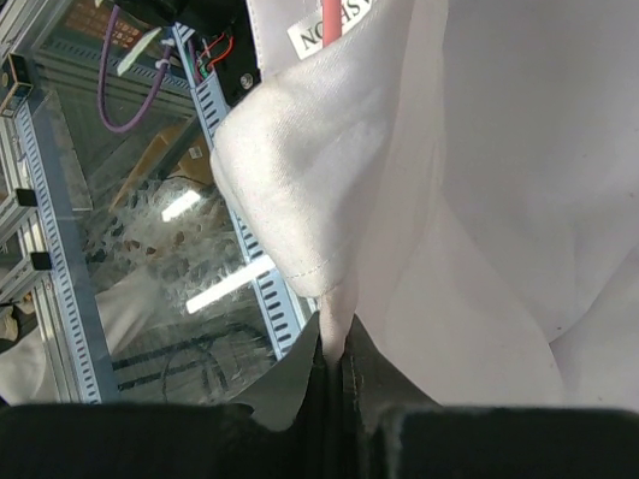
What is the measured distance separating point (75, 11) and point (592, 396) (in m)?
0.781

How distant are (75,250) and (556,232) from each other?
635 mm

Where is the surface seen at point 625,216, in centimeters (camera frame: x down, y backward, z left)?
(-1.5, -29.5, -19.8)

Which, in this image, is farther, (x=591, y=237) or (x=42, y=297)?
(x=42, y=297)

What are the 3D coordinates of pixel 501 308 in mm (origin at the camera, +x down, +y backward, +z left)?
(46, -306, -121)

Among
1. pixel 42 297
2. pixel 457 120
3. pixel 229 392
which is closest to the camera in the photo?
pixel 457 120

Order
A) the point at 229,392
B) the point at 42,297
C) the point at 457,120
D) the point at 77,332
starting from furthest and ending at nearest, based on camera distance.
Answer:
the point at 42,297, the point at 77,332, the point at 229,392, the point at 457,120

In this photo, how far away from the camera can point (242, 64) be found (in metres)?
0.479

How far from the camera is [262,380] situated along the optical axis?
0.285 ft

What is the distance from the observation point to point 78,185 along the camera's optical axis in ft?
2.239

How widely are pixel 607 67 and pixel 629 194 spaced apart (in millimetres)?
81

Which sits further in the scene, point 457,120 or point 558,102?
point 457,120

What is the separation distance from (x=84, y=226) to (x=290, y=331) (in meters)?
0.386

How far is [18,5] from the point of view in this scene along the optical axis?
0.790m

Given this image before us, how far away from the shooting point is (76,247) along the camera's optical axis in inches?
27.12

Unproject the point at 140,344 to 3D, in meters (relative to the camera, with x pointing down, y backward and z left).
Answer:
(0.133, -0.598, 0.226)

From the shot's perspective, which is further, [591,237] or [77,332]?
[77,332]

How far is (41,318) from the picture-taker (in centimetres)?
74.5

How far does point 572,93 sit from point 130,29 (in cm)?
53.1

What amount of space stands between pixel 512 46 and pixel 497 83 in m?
0.027

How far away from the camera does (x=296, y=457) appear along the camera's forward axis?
48 millimetres

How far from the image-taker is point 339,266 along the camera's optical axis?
10.1 centimetres

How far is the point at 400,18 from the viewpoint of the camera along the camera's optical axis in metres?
0.096
